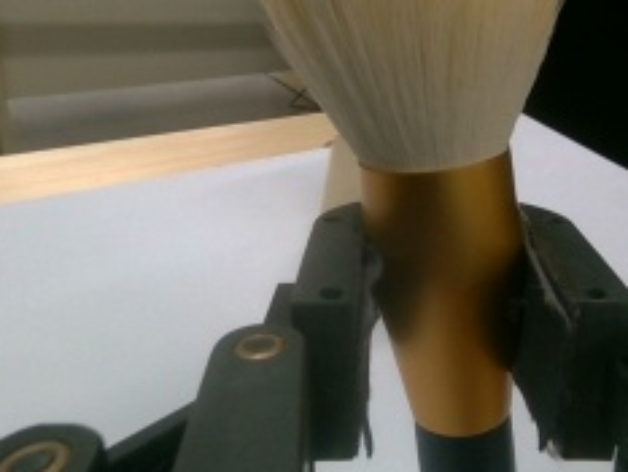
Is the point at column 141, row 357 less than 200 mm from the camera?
No
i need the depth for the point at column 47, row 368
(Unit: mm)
286 mm from the camera.
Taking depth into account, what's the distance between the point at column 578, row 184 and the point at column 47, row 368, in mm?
Around 460 mm, point to point.
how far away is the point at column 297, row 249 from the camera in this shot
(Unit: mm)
It's roughly 387 mm from the lens.
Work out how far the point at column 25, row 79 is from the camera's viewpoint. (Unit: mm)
The point at column 25, row 79 sits about 1452 mm away.
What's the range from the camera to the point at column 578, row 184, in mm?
Depth: 532 mm.
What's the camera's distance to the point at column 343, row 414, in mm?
The camera is 78 mm from the point at column 343, row 414.
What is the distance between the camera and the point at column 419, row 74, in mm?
It's roughly 69 mm from the lens.
